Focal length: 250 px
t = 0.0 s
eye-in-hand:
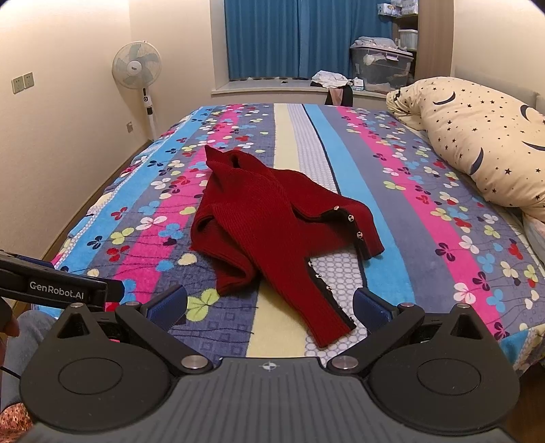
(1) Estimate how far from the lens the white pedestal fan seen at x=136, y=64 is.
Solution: 60.7 inches
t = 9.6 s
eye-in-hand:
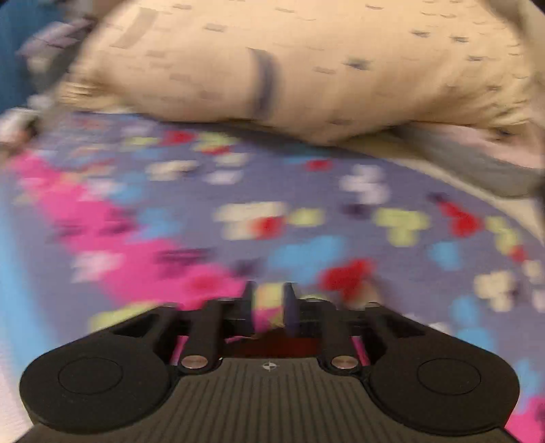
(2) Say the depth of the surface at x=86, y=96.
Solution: 29.5 inches
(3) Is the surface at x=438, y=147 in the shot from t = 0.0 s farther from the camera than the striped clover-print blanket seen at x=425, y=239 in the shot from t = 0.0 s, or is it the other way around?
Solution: The surface at x=438, y=147 in the shot from t = 0.0 s
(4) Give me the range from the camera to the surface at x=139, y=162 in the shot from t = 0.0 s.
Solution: 37.9 inches
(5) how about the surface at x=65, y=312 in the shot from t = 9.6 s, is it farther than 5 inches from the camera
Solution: Yes
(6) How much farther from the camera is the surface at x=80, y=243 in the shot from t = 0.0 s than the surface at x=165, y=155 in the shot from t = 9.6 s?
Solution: 3.2 inches
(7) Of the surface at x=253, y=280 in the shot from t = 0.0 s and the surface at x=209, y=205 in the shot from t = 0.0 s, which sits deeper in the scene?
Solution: The surface at x=209, y=205 in the shot from t = 0.0 s
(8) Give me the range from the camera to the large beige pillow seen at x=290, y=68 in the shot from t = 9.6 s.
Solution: 12.3 inches
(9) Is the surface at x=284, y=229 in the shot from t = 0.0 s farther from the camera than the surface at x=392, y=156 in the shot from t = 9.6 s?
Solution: Yes
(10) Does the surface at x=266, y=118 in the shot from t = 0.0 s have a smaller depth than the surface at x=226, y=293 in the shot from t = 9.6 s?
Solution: No
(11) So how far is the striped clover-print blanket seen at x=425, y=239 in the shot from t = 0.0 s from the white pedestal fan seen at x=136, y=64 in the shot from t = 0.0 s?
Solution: 87.4 inches
